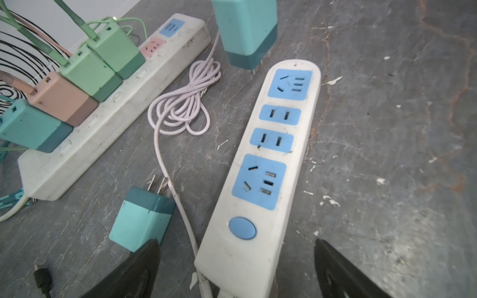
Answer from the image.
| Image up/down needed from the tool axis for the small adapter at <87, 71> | up |
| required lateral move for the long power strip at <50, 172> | left |
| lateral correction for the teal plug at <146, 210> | left |
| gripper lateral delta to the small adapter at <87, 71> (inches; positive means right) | -6.8 |
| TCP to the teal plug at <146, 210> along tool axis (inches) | 1.8 |
